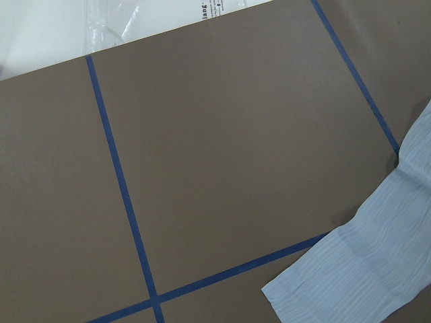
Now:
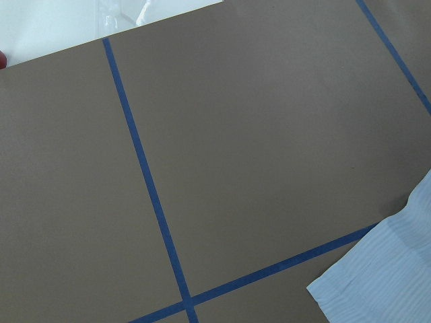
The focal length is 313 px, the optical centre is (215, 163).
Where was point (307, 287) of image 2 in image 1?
[262, 289]
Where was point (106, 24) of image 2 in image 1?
[93, 37]
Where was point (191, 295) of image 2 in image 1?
[158, 294]
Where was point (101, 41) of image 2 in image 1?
[84, 58]
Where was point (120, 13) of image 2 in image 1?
[107, 27]
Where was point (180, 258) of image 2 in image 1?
[149, 261]
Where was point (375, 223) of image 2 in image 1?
[327, 232]
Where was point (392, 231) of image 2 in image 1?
[341, 239]
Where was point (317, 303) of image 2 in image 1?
[270, 303]
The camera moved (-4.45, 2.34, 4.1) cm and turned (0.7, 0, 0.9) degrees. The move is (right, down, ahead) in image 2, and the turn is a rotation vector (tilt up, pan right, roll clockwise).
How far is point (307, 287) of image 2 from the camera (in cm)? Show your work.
Same point in image 1: (262, 289)
Lens distortion: small
Corrected for the turn = (262, 289) rotated by (-0.7, 0, -0.9) degrees = (264, 293)
Disparity in x = 264 - 307 = -43 px
Pixels from centre = 264 - 215 = 49 px
Depth = (focal length · move right - pixels from centre · move ahead) / disparity = (313 · (-4.45) - 49 · 4.1) / (-43) = (-1392.85 - 200.9) / (-43) = -1593.75 / (-43) = 37.1 cm
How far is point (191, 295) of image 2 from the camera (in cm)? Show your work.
Same point in image 1: (158, 294)
Lens distortion: small
Corrected for the turn = (158, 294) rotated by (-0.7, 0, -0.9) degrees = (160, 299)
Disparity in x = 160 - 191 = -31 px
Pixels from centre = 160 - 215 = -55 px
Depth = (focal length · move right - pixels from centre · move ahead) / disparity = (313 · (-4.45) - (-55) · 4.1) / (-31) = (-1392.85 - (-225.5)) / (-31) = -1167.35 / (-31) = 37.7 cm
